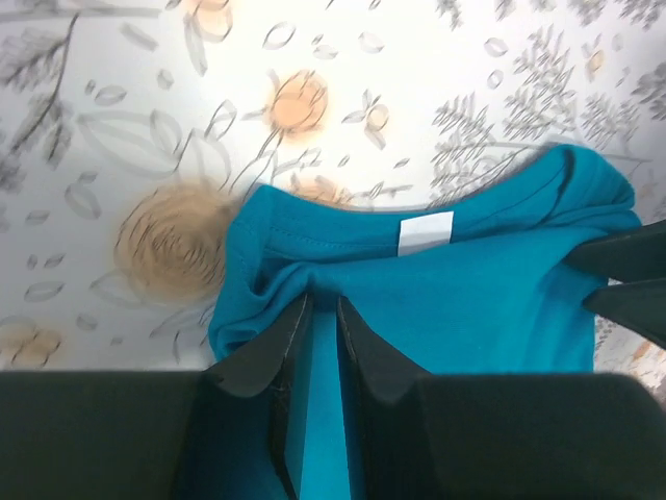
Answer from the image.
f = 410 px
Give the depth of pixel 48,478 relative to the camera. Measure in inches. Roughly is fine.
1
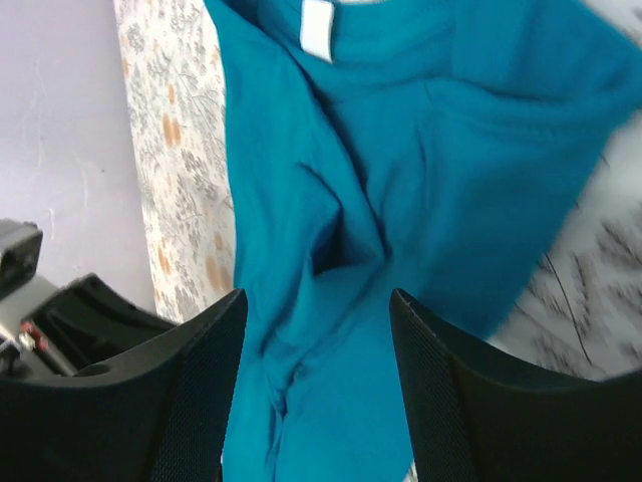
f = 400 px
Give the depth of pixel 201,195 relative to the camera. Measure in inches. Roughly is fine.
16
